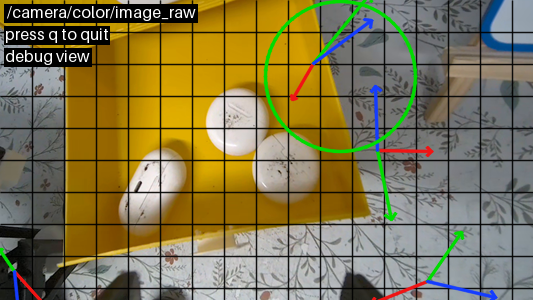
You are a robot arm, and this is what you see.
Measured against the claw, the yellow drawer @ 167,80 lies left.
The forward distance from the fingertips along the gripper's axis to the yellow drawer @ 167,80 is 0.183 m.
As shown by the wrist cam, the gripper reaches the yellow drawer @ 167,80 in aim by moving up.
